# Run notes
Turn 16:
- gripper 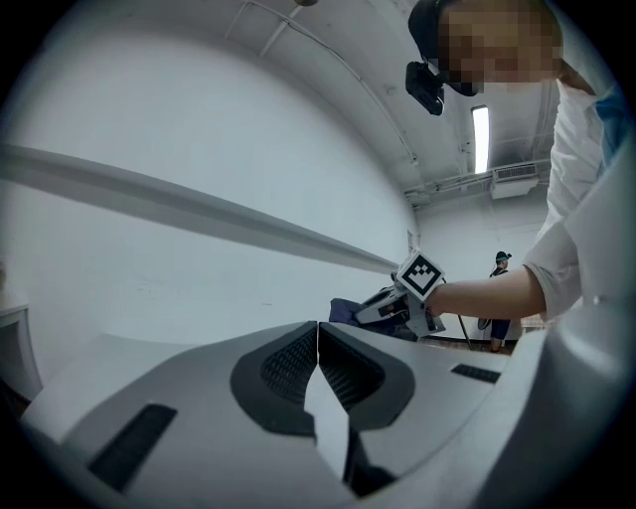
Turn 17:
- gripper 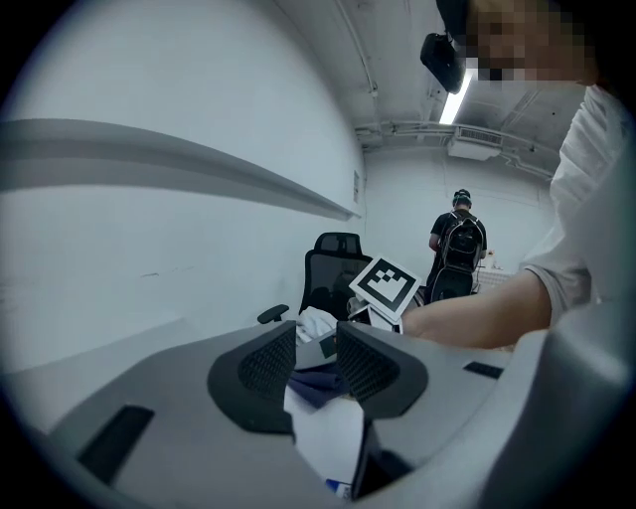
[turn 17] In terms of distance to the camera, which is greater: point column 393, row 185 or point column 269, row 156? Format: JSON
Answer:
{"result": "point column 393, row 185"}
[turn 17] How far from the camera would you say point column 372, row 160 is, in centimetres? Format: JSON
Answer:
{"result_cm": 279.8}
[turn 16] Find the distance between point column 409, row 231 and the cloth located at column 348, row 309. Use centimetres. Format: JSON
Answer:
{"result_cm": 289.9}
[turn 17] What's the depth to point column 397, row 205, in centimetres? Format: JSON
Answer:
{"result_cm": 273.0}
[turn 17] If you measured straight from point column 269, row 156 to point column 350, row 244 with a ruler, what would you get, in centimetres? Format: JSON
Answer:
{"result_cm": 72.3}
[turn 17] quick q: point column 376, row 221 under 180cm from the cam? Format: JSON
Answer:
{"result": false}
